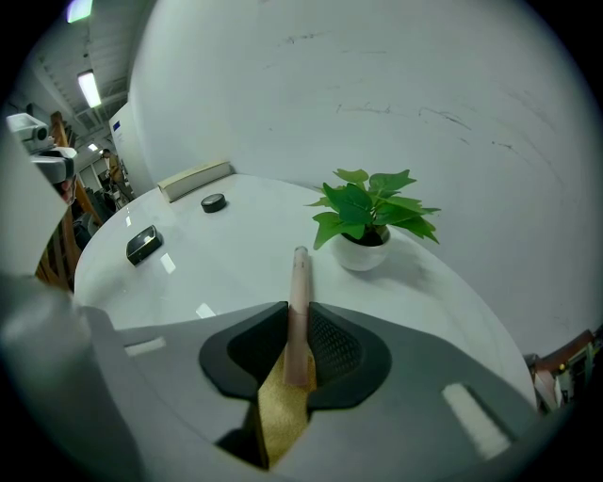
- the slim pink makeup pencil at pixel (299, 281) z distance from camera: 5.2 inches
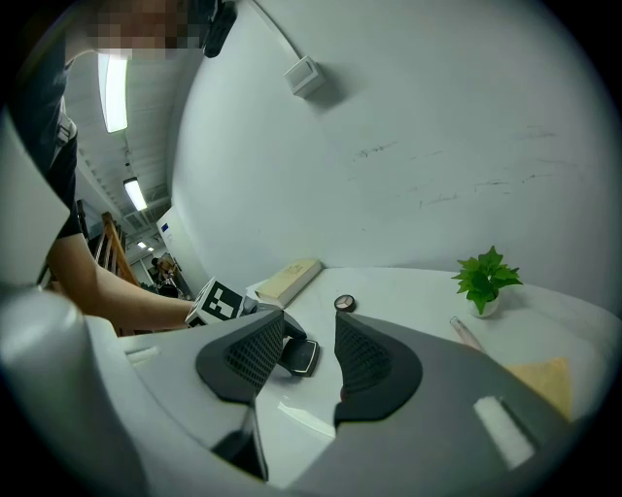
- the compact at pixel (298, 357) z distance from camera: 8.8 inches
